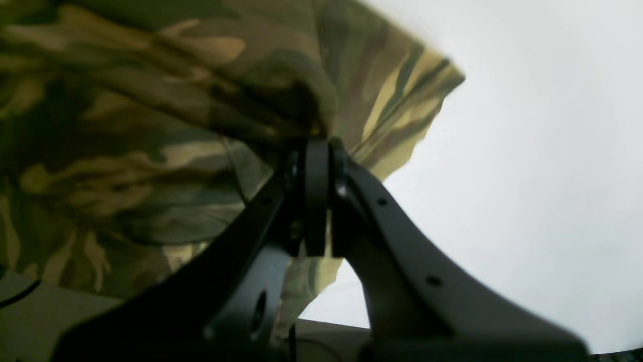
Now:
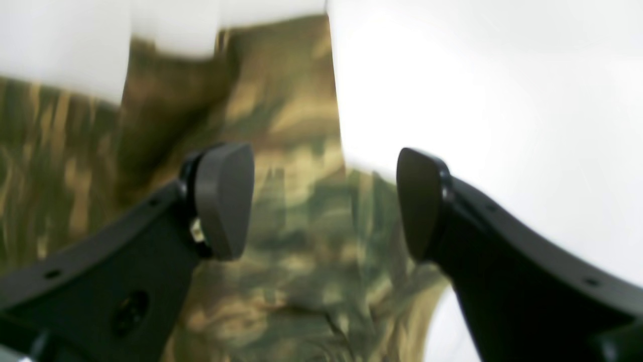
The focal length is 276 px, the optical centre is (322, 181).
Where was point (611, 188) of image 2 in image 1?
[569, 104]
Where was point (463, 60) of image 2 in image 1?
out of view
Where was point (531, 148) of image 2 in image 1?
[514, 35]
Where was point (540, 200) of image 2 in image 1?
[503, 105]
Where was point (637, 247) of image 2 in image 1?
[567, 171]
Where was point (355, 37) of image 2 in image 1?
out of view
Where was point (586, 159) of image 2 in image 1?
[561, 63]
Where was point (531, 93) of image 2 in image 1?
out of view
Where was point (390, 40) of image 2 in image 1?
out of view
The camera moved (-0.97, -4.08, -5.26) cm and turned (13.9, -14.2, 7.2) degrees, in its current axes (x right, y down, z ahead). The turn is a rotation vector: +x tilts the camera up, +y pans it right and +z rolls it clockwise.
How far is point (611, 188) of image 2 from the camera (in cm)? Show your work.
In image 1: (569, 104)
Lens distortion: small
With the camera's turn undone = (569, 104) rotated by (-13.9, 14.2, -7.2) degrees = (695, 118)
Disparity in x = 695 - 611 = 84 px
Pixels from centre = 695 - 322 = 373 px
Depth = (focal length · move right - pixels from centre · move ahead) / disparity = (276 · (-0.97) - 373 · (-5.26)) / 84 = (-267.72 - (-1961.98)) / 84 = 1694.26 / 84 = 20.2 cm
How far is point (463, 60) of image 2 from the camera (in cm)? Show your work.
In image 1: out of view, so can't triangulate
Depth ≈ 19.3 cm
